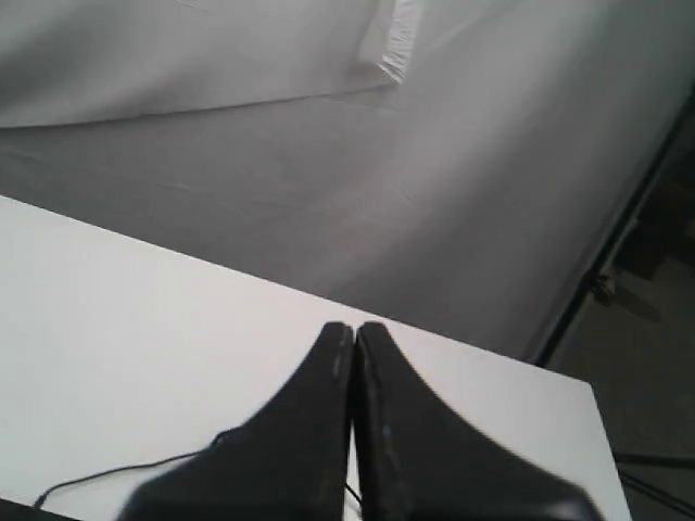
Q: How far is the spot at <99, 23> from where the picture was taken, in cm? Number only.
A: 95.8
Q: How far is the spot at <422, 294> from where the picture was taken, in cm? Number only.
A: 119.4
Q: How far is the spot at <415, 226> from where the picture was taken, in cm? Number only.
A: 111.5
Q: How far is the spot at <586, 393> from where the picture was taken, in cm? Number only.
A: 66.1
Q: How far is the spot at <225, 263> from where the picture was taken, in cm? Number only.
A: 119.4
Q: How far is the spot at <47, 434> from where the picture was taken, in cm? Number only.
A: 43.4
